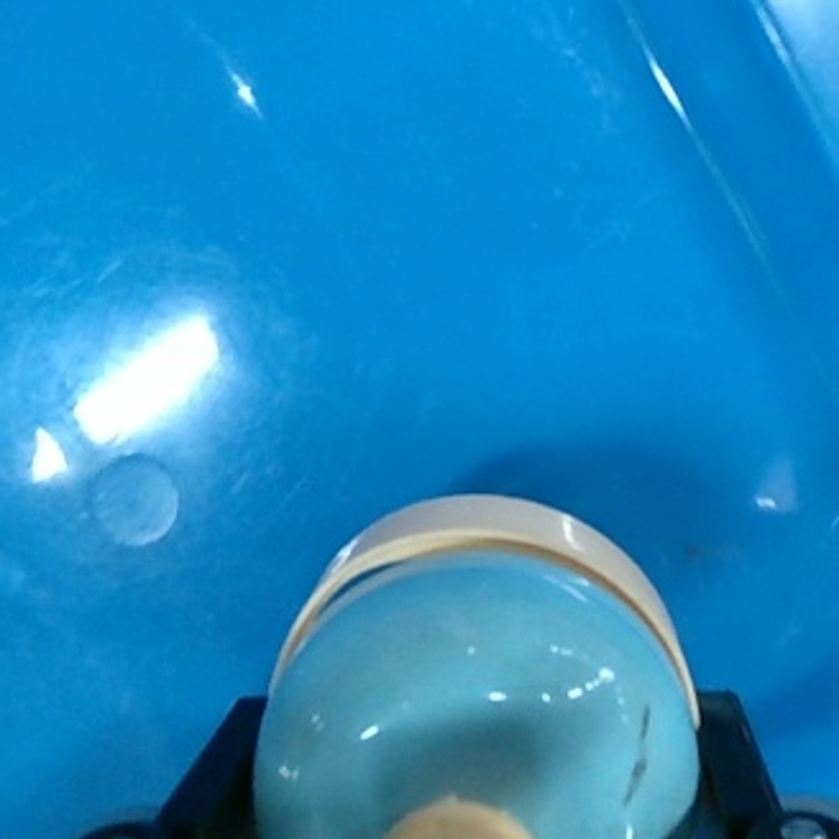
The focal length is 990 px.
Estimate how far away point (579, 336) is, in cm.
16.7
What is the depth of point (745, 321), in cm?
16.4
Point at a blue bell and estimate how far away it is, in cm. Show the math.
Location: (479, 768)
Endpoints: (259, 739), (697, 739)
Size in pixels = 697 - 259 = 438 px
Actual size ≈ 5.7 cm
Distance = focal length · actual size / size in pixels = 990 · 5.7 / 438 = 12.9 cm
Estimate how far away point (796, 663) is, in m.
0.17
